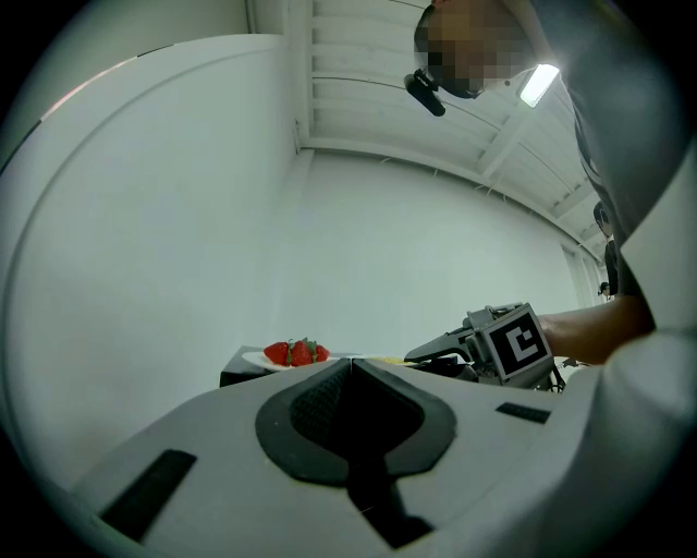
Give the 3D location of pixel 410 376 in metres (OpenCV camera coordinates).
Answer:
(0.031, 0.051, 0.075)

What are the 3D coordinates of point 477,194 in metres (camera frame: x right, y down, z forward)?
(1.399, -0.914, 1.436)

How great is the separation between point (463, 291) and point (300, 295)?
114.7 centimetres

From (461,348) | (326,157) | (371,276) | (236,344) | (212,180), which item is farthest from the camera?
(326,157)

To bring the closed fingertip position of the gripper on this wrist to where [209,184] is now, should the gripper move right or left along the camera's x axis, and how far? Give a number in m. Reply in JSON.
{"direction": "left", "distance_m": 0.495}

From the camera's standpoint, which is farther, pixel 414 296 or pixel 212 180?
pixel 414 296

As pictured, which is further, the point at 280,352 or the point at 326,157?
the point at 326,157

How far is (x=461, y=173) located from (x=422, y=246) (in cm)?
101.8

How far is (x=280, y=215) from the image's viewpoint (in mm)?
1003

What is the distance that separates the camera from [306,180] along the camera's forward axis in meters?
1.168

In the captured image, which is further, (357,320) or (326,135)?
(326,135)

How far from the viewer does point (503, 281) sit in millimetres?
1182

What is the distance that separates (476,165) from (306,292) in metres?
2.084

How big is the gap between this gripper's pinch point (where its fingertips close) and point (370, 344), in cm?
87.9

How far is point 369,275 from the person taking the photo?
102.6 centimetres

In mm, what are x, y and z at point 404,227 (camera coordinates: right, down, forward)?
(403, -374, 1163)

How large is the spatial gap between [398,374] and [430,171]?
6.257ft

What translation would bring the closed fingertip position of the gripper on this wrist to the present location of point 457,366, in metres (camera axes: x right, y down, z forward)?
(0.199, 0.118, 0.151)

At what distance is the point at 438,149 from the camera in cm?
125.7

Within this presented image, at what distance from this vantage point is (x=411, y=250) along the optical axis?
3.663ft

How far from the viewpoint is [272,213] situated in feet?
3.206

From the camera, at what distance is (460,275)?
112.3 cm

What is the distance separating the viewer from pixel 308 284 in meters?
0.954

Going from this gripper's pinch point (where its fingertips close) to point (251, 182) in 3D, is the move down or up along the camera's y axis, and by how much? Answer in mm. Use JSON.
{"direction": "up", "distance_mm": 519}

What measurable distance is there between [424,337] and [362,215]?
3.057 feet

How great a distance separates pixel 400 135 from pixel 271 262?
1.544 metres

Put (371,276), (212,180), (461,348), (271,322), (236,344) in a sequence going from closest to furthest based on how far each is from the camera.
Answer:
(461,348), (212,180), (236,344), (271,322), (371,276)
